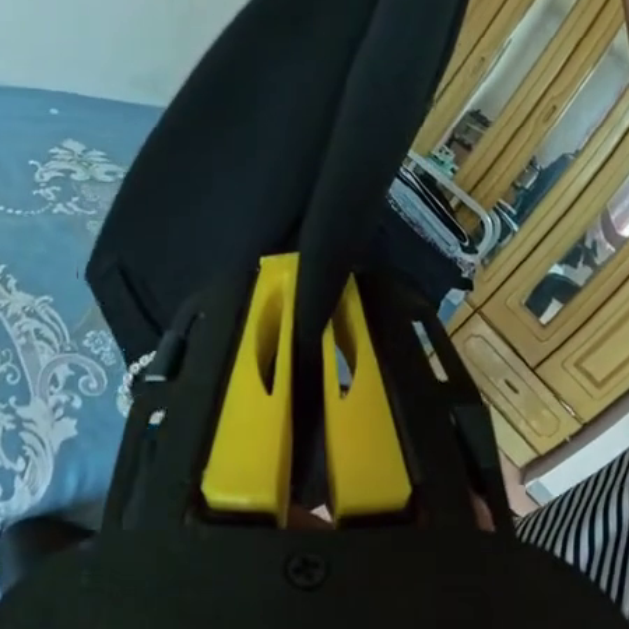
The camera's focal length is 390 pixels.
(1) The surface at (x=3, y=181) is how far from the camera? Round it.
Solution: About 27 inches.
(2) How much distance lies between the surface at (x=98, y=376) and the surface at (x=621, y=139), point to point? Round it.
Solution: About 73 inches.
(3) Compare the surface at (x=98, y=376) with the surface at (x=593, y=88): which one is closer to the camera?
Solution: The surface at (x=98, y=376).
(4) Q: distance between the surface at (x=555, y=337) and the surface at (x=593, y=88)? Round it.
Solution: About 46 inches.
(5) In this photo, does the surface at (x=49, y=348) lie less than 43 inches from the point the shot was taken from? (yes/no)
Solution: Yes.
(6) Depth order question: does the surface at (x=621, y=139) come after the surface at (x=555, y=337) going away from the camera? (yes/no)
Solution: No.
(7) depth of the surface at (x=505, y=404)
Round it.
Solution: About 81 inches.
